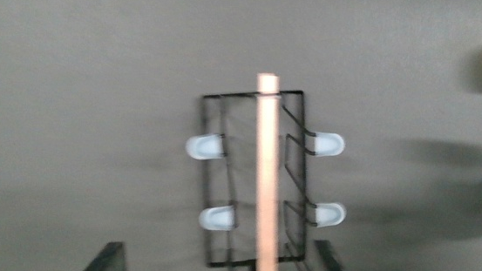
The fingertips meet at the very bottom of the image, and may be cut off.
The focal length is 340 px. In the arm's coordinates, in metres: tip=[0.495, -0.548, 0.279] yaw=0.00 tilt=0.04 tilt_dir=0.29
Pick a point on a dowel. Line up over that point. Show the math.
Dowel: pixel (267, 186)
Where the gripper would land: (225, 168)
Error right in the image ≈ 0.038 m
Error up in the image ≈ 0.008 m, ignoring height (the point only appears below the landing spot because of the viewpoint)
Image right, in the arm's axes = (cos(yaw), sin(yaw)) = (cos(0.00), sin(0.00)) = (1.000, 0.000)
Image up, in the arm's axes = (-sin(yaw), cos(yaw)) = (0.000, 1.000)
Move = error right · image right + error up · image up = 0.038 · (1.000, 0.000) + 0.008 · (0.000, 1.000) = (0.038, 0.008) m
New position = tip + move = (0.495, -0.548) + (0.038, 0.008) = (0.533, -0.540) m
Distance to move = √(0.038² + 0.008²) = 0.039 m
Lined up before moving (within 0.02 m)? 0.039 ≥ 0.02, so no
